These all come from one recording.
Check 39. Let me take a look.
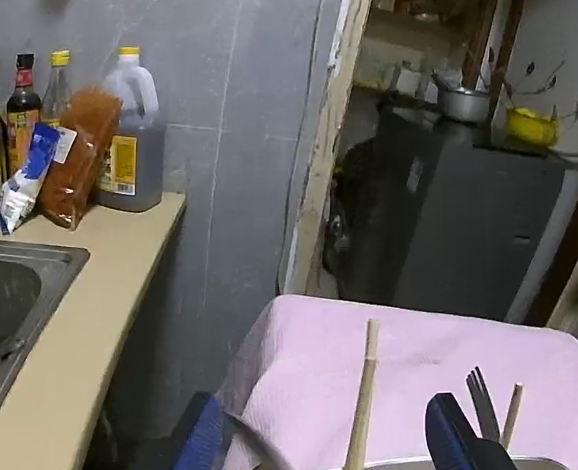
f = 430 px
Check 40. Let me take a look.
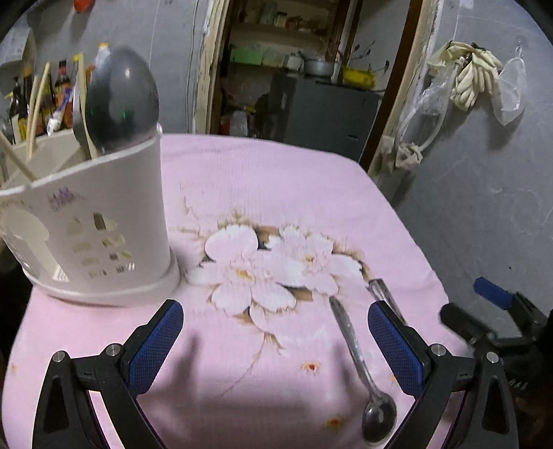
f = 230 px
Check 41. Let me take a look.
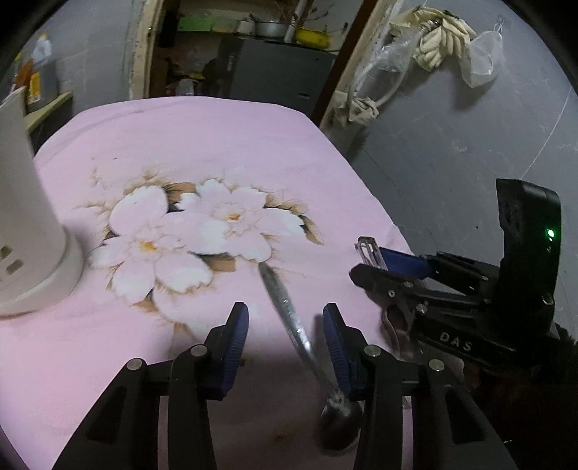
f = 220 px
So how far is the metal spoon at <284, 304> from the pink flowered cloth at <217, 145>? around 7.7 inches
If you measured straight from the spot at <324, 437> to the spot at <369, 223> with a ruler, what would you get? around 8.1 inches
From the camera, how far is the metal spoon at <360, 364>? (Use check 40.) around 5.6 inches
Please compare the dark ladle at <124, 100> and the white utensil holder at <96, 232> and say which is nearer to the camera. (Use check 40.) the dark ladle
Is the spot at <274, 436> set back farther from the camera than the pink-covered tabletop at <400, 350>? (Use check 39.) no
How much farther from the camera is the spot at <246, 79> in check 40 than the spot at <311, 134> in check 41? 49.7 inches
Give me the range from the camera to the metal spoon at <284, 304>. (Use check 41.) around 5.4 inches
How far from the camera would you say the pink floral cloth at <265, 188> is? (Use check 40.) around 12.2 inches
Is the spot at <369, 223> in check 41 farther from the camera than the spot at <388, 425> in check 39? no
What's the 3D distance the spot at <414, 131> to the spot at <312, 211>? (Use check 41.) around 25.5 inches
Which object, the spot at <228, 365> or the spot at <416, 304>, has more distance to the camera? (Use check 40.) the spot at <416, 304>
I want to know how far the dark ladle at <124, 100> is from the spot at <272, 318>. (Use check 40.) around 6.8 inches
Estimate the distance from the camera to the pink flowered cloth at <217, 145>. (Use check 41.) around 9.0 inches
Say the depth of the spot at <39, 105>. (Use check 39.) around 24.1 inches
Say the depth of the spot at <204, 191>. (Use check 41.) around 7.1 inches
